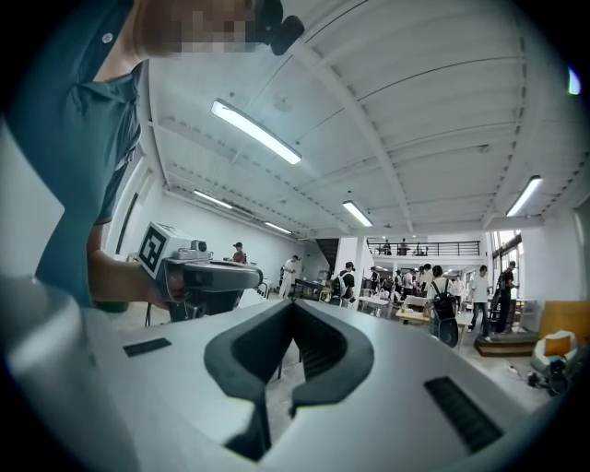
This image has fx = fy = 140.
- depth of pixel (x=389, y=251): 5.8m
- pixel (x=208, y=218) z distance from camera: 4.3m
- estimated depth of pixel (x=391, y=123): 1.1m
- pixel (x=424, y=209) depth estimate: 2.3m
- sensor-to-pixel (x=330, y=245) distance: 5.2m
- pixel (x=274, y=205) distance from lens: 4.0m
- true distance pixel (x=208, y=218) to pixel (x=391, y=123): 5.2m
